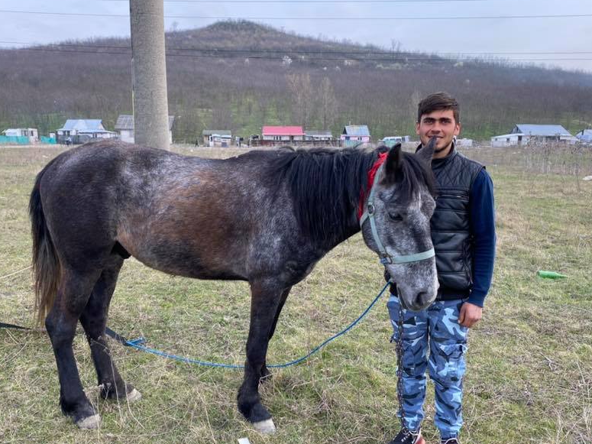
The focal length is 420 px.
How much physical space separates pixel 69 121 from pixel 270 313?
69.7 meters

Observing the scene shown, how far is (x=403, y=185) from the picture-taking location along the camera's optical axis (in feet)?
7.66

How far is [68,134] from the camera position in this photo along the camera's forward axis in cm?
5890

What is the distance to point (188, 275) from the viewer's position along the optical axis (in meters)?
2.99

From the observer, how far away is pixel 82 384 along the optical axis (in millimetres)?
3225

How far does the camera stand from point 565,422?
2.89 m

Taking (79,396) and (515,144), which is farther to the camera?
(515,144)

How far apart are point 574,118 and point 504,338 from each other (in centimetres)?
8480

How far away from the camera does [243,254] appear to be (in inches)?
112

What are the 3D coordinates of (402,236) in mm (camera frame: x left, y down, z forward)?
(-602, 84, 2370)

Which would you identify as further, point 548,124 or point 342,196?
point 548,124

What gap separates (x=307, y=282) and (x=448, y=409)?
3.48 m

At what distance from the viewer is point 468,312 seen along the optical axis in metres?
2.39

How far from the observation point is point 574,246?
7656mm

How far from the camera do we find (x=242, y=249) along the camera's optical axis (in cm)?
284

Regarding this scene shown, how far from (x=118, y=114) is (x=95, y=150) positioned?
73.2m

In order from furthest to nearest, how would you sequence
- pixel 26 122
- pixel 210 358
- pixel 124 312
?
pixel 26 122 > pixel 124 312 > pixel 210 358

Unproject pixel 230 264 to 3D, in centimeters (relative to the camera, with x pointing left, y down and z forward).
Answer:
(46, 29, 288)

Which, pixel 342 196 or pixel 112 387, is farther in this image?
pixel 112 387

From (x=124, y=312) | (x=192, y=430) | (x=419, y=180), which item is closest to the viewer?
(x=419, y=180)

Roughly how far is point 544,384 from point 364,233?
89.1 inches

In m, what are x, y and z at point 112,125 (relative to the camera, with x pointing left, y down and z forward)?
(28.55, -14.92, 64.92)

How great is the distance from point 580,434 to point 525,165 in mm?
22024
